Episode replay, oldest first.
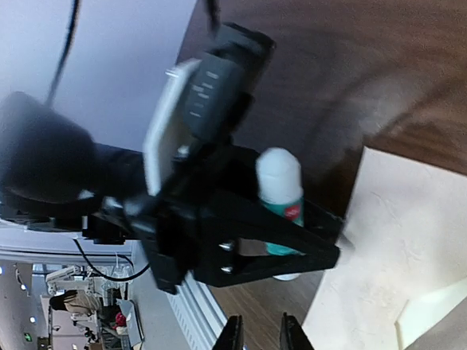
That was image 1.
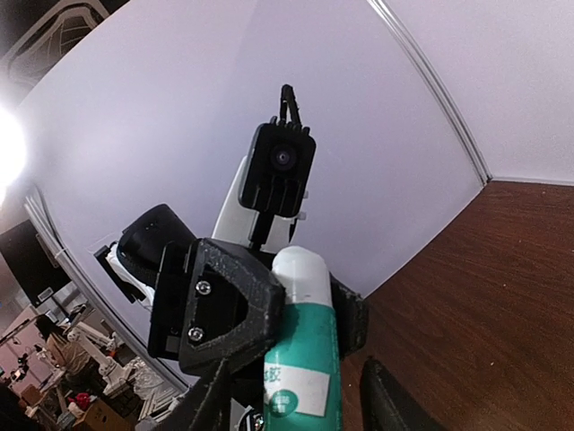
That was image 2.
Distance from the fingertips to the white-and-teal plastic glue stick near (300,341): 16 millimeters.
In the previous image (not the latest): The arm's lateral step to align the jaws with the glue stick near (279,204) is 10 millimeters to the right.
